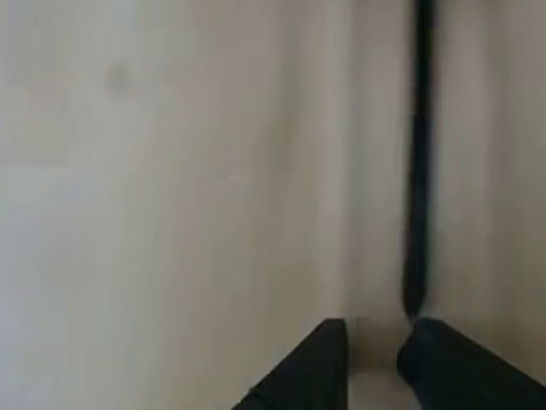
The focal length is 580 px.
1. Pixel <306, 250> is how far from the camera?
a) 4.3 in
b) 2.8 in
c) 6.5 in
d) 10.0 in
a
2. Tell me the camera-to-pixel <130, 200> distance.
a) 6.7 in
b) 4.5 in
b
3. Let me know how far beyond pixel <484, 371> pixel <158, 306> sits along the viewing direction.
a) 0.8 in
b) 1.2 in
b
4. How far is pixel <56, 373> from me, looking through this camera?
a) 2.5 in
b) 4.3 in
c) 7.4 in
b
